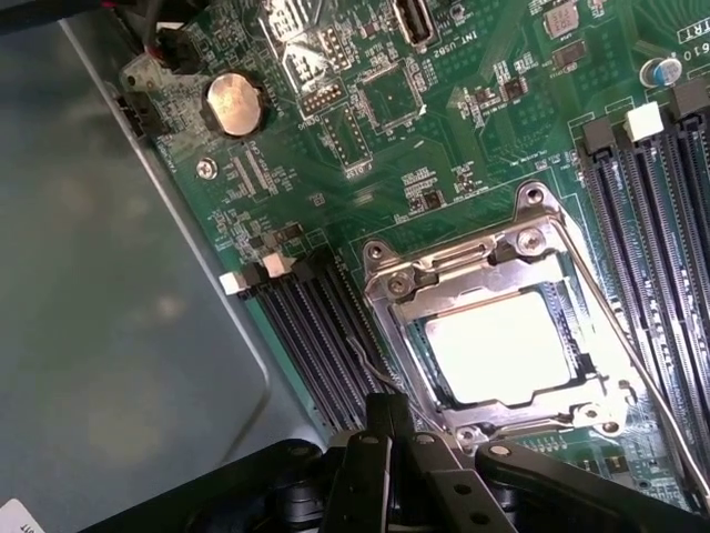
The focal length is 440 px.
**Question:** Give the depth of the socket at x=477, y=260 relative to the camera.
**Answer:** ~146 mm

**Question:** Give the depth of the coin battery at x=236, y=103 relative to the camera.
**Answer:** ~146 mm

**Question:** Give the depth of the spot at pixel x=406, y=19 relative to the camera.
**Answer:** ~117 mm

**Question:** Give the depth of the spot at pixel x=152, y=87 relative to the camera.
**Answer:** ~158 mm

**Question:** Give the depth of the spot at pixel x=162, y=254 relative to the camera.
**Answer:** ~158 mm

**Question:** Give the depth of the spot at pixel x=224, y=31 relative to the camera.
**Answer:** ~143 mm

